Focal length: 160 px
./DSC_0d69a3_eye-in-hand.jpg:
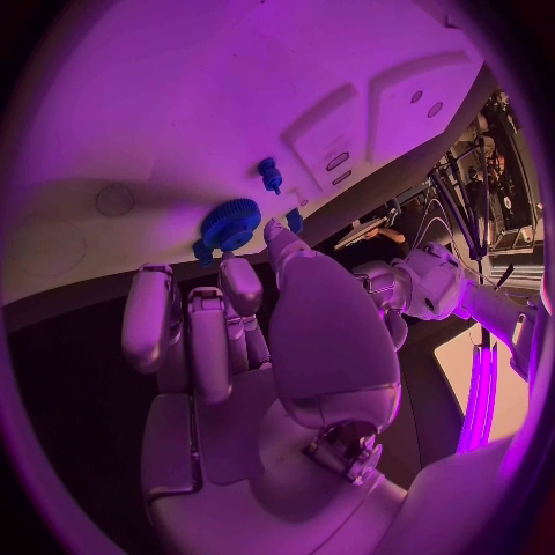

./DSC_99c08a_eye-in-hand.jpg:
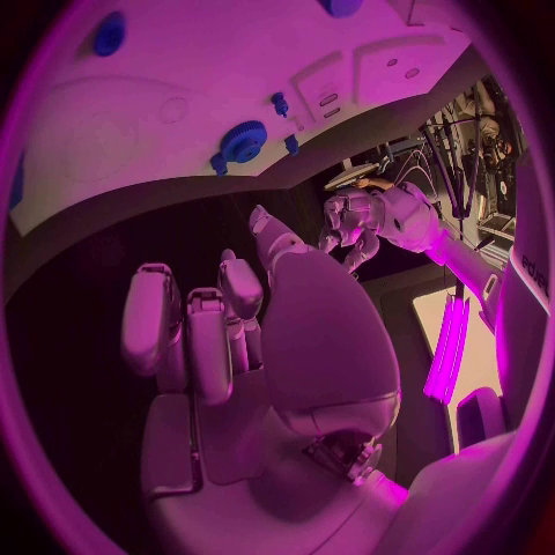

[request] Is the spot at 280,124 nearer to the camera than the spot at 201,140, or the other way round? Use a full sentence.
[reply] Between the spot at 280,124 and the spot at 201,140, the nearer to the camera turns out to be the spot at 201,140.
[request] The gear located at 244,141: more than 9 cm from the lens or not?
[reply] Yes
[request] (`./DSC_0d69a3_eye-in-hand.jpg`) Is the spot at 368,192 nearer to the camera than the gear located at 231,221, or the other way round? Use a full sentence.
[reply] Looking at the gear located at 231,221 and the spot at 368,192, what sits nearer the lens is the gear located at 231,221.
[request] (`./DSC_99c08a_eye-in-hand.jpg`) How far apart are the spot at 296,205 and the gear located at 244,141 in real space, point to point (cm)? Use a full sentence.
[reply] A string stretched from the spot at 296,205 to the gear located at 244,141 would measure 164.5 cm.
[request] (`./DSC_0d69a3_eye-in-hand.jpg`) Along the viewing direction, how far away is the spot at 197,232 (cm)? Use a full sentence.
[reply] Along the camera's viewing axis, the spot at 197,232 is 13.9 cm out.
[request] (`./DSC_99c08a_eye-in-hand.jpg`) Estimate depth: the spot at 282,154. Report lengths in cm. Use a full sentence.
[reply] From the lens, the spot at 282,154 is about 27.5 cm away.
